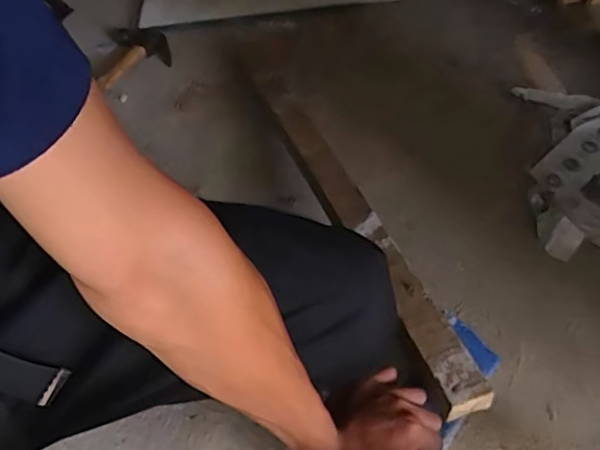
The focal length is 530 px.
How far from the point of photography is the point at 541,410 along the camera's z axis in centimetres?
57.0

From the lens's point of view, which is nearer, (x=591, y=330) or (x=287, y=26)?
(x=591, y=330)

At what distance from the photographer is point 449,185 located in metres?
0.738

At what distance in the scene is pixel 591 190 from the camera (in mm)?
716

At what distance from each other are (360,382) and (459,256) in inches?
11.00

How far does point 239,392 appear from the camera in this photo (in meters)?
0.339

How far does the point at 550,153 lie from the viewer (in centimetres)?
75.2

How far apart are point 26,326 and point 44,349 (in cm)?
2.2

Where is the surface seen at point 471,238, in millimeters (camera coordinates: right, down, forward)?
(224, 18, 691)

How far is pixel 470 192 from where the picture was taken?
726 millimetres

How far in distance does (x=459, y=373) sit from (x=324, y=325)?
0.518ft

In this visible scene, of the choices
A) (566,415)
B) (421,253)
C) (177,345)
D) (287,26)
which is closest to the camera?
(177,345)

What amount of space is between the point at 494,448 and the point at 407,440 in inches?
7.26

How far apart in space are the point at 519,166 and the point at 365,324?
431 millimetres

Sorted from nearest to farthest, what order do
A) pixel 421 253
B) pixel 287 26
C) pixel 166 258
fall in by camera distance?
pixel 166 258 < pixel 421 253 < pixel 287 26

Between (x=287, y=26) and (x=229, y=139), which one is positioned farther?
(x=287, y=26)

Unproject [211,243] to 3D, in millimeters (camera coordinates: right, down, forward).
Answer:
(-46, 10, 275)

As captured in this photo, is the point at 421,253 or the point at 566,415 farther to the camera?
the point at 421,253

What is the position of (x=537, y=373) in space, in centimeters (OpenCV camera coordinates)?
(26.7, 16.6, 59.2)

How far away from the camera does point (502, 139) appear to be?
75.6 cm

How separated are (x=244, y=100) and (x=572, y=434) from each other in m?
0.622

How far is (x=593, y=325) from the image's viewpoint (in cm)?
60.9

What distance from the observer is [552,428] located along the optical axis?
560mm
